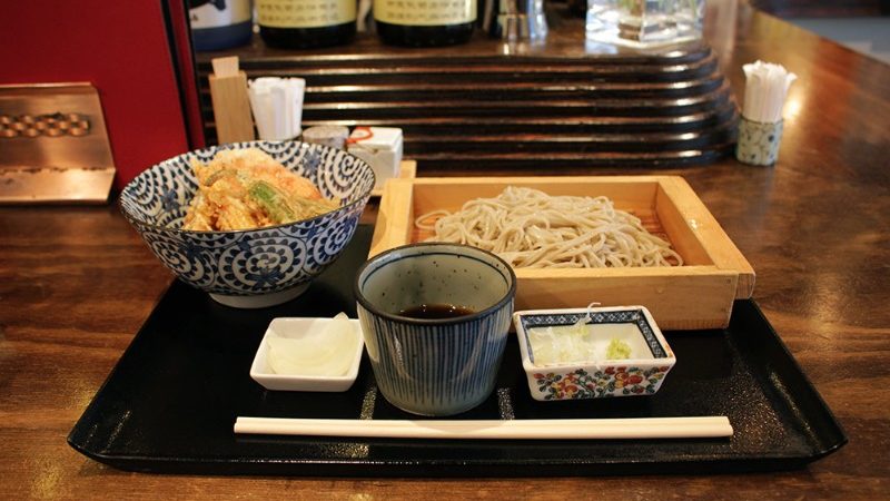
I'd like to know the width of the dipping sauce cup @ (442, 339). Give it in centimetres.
Looks like 8.1 cm.
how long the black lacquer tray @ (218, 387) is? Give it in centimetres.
I'd put the black lacquer tray @ (218, 387) at 36.1 cm.
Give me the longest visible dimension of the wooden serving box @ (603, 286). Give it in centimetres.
It's about 21.0 cm long.
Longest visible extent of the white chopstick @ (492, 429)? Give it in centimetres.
Maybe 23.0 cm.
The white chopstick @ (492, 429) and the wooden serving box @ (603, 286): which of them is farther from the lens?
I'd go with the wooden serving box.
